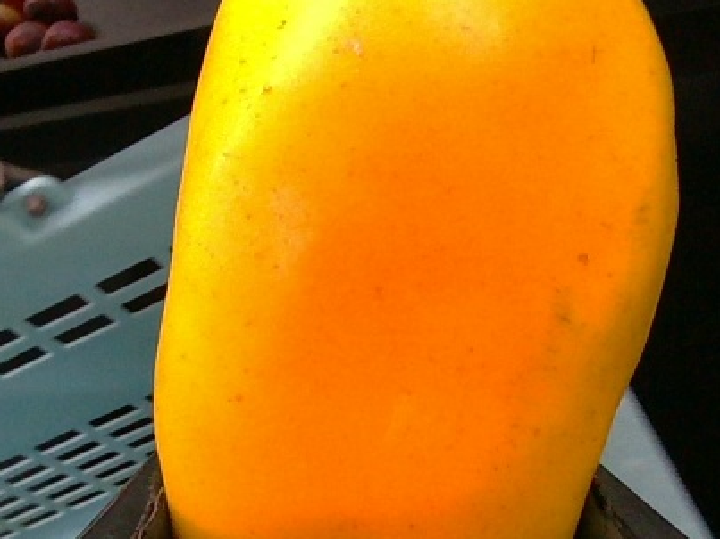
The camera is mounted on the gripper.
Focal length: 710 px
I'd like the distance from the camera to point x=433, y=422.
Estimated at 2.7 in.
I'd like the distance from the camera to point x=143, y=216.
Estimated at 8.6 in.
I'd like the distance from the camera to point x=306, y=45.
Estimated at 2.7 in.
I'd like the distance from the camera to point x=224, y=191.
Estimated at 2.8 in.
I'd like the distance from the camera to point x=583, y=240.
Estimated at 2.8 in.
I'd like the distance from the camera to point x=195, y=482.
Estimated at 3.0 in.
